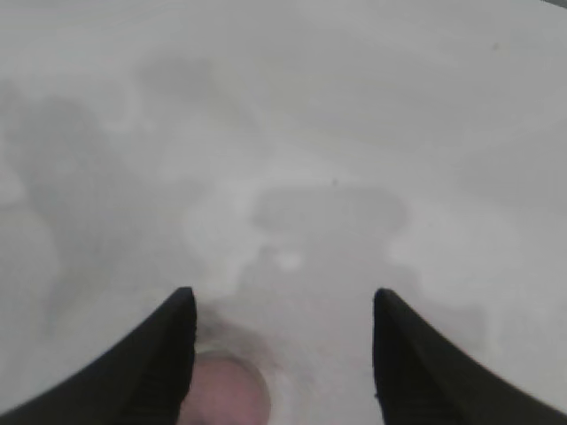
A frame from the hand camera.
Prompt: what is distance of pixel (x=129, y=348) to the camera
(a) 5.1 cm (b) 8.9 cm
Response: b

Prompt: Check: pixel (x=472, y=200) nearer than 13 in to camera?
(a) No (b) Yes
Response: b

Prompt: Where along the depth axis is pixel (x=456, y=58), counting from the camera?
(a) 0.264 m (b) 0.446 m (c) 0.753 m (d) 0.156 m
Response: a

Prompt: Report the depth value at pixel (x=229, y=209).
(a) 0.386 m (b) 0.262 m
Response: b

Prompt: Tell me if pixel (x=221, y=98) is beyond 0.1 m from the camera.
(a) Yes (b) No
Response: a

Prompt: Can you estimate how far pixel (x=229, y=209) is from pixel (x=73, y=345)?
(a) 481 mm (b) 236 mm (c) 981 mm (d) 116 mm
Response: d

